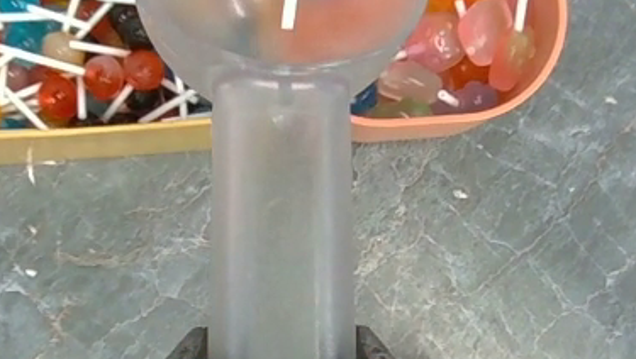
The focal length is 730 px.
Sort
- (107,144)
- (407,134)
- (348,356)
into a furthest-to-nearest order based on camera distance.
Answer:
(407,134), (107,144), (348,356)

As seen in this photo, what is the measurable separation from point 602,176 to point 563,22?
7.3 cm

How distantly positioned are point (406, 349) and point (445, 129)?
85 mm

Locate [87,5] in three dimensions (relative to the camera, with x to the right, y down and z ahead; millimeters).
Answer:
(-80, -60, 259)

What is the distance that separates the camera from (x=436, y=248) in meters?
0.28

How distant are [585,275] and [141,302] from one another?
17.3 centimetres

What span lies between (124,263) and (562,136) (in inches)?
6.98

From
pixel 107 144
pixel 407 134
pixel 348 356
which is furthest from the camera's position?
pixel 407 134

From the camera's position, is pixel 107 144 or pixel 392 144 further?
pixel 392 144

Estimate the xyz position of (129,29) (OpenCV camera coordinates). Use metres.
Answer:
(-0.065, -0.051, 0.256)

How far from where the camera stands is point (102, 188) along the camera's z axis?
0.27 meters

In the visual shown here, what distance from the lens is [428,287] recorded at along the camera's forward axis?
0.28 metres

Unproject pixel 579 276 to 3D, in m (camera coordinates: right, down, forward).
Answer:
(0.103, 0.039, 0.290)

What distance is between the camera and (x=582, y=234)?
0.29 m

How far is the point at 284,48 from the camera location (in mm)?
130

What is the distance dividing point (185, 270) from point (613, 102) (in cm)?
18.2

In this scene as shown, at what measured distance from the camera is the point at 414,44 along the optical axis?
0.27 meters

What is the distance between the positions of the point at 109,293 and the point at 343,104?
16.6cm

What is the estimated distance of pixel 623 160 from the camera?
0.30 metres

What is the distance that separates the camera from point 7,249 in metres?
0.27

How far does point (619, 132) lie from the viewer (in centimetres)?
30.0

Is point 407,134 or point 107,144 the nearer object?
point 107,144

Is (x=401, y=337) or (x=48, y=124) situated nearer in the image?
(x=48, y=124)
